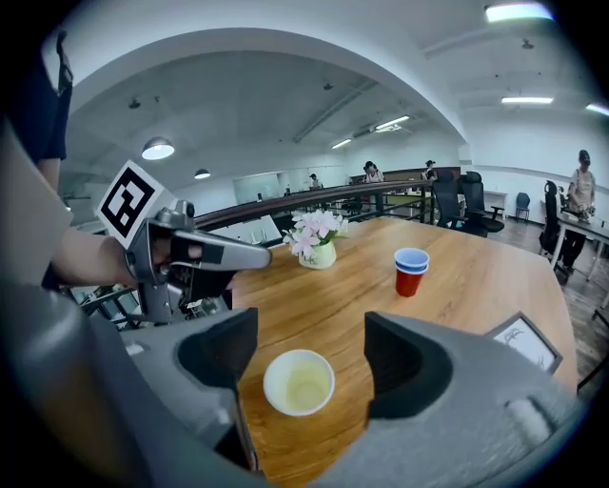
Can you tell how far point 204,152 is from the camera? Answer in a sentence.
I'd say 4.02 meters.
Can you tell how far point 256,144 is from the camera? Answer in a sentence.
I'd say 4.73 meters.
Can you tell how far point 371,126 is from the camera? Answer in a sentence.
I'd say 3.99 meters.
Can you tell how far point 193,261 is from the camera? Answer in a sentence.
I'd say 0.12 meters.
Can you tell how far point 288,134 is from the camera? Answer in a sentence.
I'd say 4.76 meters.
